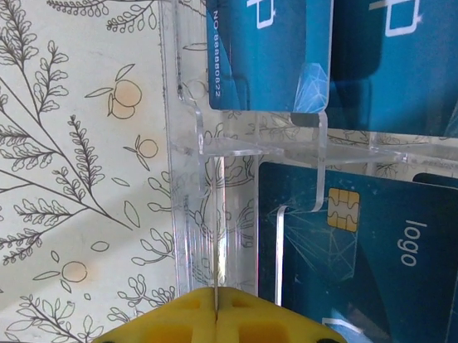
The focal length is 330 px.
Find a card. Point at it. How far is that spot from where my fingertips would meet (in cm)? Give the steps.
Where the fingertips would meet: pixel (215, 303), depth ~ 9.3 cm
Card: pixel (372, 259), depth ~ 8.2 cm
Ahead = object depth - fingertip depth = 8.2 - 9.3 = -1.1 cm
Right of the fingertips ~ 4.0 cm
Down from the fingertips ~ -1.5 cm
Distance = sqrt(ahead**2 + right**2 + down**2) = sqrt((-1.1)**2 + 4.0**2 + (-1.5)**2) = 4.4 cm
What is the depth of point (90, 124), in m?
0.112
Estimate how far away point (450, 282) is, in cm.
7.0
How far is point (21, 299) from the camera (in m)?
0.120
